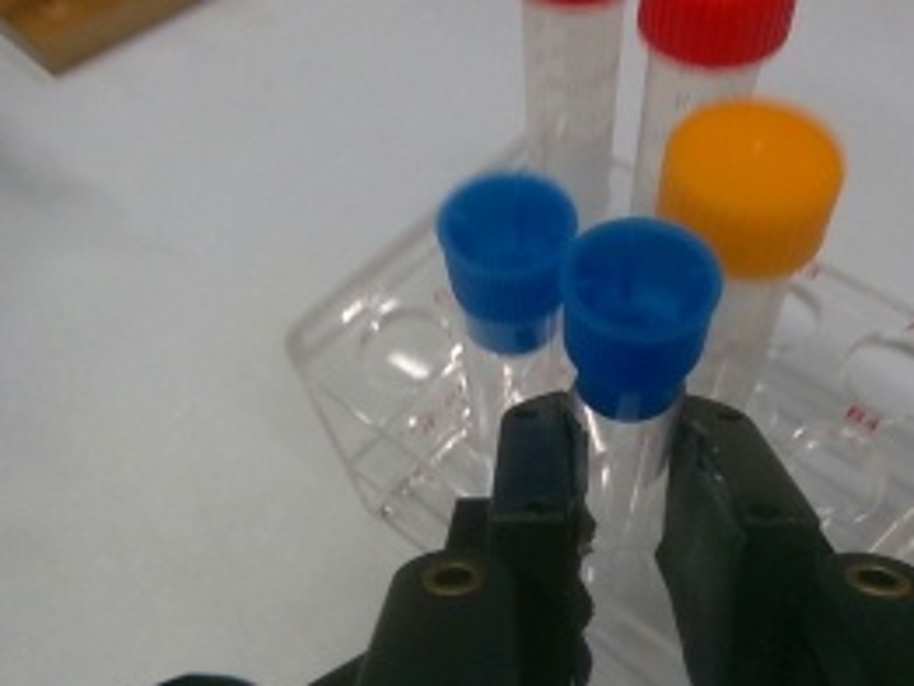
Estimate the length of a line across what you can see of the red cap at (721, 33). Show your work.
Actual size ~ 1.9 cm
Edges: (642, 33), (786, 33)
Apparent size = 786 - 642 = 144 px
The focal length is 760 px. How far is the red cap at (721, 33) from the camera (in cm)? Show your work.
Distance from the camera = focal length * actual size / apparent size = 760 * 1.9 / 144 = 10.0 cm
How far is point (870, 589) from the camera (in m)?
0.07
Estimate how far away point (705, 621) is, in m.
0.08
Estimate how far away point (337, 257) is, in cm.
24.4
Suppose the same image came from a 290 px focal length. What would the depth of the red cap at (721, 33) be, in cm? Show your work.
Distance from the camera = focal length * actual size / apparent size = 290 * 1.9 / 144 = 3.8 cm
